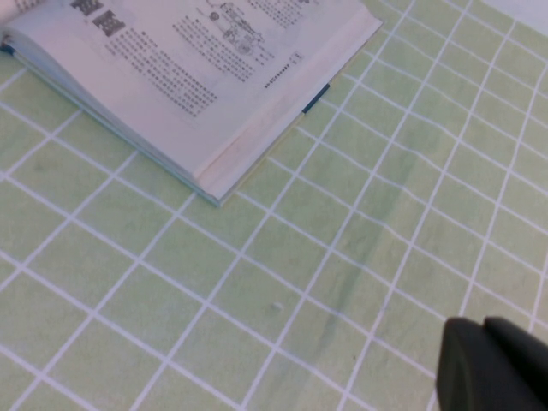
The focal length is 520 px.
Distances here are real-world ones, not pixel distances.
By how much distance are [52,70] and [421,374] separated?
0.30 m

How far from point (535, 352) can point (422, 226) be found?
28.7 centimetres

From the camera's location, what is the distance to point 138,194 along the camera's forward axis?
33.0 cm

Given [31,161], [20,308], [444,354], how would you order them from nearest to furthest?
[444,354], [20,308], [31,161]

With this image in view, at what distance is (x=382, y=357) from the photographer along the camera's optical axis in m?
0.32

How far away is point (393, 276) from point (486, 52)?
278 mm

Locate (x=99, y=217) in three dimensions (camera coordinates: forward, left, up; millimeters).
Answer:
(315, 104, 0)

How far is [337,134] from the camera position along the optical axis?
401 mm

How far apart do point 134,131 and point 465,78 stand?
307 millimetres

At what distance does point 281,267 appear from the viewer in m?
0.33

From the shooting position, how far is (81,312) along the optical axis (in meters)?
0.29

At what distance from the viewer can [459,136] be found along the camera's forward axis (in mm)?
435

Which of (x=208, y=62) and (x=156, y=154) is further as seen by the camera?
(x=208, y=62)

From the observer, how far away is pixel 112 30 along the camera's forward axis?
0.36 metres

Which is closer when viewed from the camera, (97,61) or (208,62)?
(97,61)

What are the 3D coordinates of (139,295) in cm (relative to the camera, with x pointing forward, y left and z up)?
(29.8, 7.5, -4.5)

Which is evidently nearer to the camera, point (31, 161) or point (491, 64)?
point (31, 161)

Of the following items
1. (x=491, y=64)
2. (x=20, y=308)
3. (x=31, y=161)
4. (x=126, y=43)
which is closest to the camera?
(x=20, y=308)

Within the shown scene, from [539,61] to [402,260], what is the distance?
29.7 cm

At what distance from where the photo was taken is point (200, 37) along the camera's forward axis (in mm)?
393

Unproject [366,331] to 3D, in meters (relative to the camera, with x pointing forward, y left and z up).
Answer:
(0.324, -0.059, -0.071)

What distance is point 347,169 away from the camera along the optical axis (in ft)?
1.27

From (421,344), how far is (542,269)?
12.6 cm
